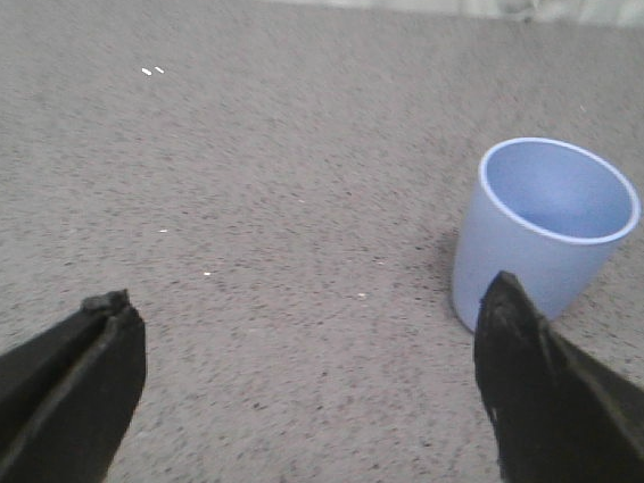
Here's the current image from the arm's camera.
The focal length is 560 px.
Q1. As seen in the photo, which lies farther from the camera: the spot at pixel x=429, y=115 or the spot at pixel x=226, y=201?
A1. the spot at pixel x=429, y=115

Q2. Quick sanity check: the spot at pixel x=316, y=78 more than 30 centimetres out from the camera? Answer yes or no.
A2. yes

Q3. Order the spot at pixel x=232, y=60 and the spot at pixel x=618, y=231 by distance to the camera: which is closest?
A3. the spot at pixel x=618, y=231

Q4. depth of the spot at pixel x=283, y=161
(Unit: centimeters) A rough figure will do.
A4. 44 centimetres

Q5. How far apart are the spot at pixel x=288, y=130 and the spot at pixel x=283, y=161 in real space, point to point in centimeters? A rough figure will do.
A5. 4 centimetres

